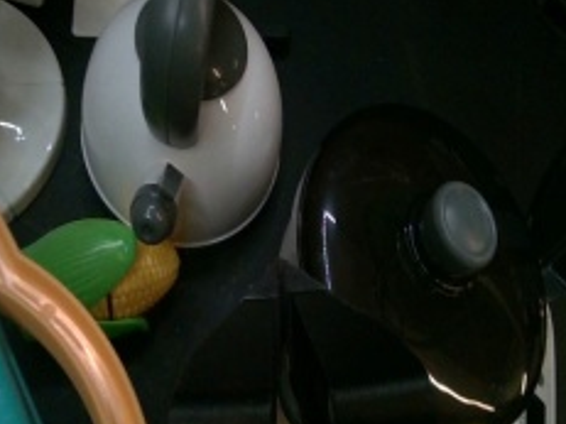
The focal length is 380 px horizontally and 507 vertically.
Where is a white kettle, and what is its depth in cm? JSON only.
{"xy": [180, 116], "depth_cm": 15.7}
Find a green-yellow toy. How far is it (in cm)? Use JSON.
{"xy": [106, 270], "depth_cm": 17.2}
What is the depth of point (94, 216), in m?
0.214
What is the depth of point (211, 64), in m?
0.179
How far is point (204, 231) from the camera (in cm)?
20.6
